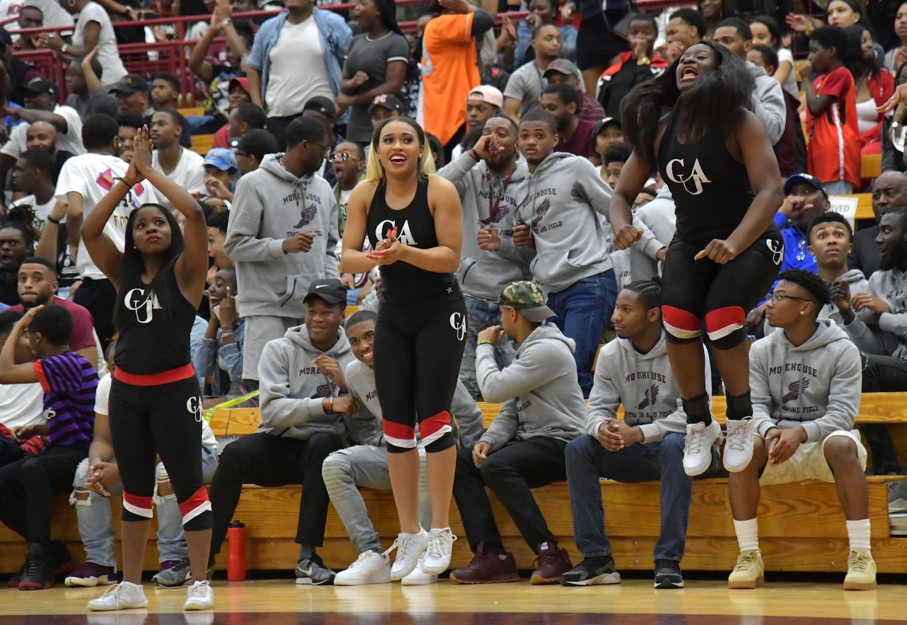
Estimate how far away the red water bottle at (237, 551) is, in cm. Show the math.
Endpoints: (236, 520), (235, 581)
Actual size ≈ 31.8 cm
Size in pixels = √((236 - 235)² + (581 - 520)²) = 61 px
Focal length ≈ 2410 px
Distance from the camera = focal length · actual size / size in pixels = 2410 · 31.8 / 61 = 1256.4 cm
